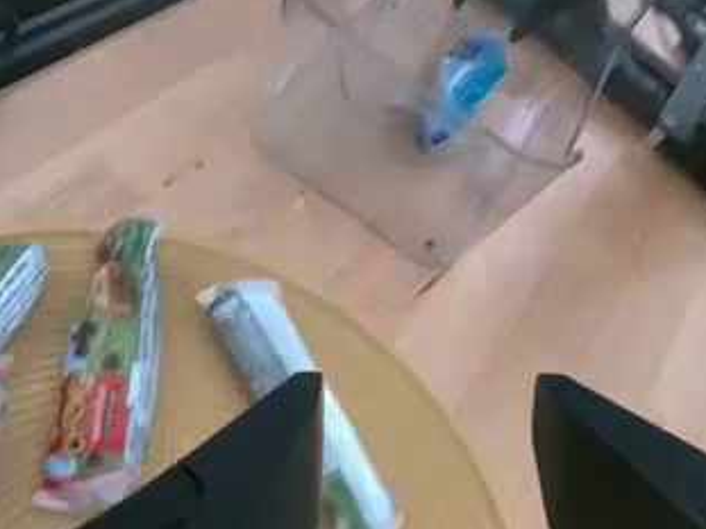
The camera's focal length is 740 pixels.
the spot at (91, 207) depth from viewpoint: 0.359 meters
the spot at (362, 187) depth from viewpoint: 0.401 meters
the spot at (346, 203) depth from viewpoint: 0.417 meters
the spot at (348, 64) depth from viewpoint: 0.353 meters
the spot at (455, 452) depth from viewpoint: 0.358 meters
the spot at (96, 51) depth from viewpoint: 0.421 meters
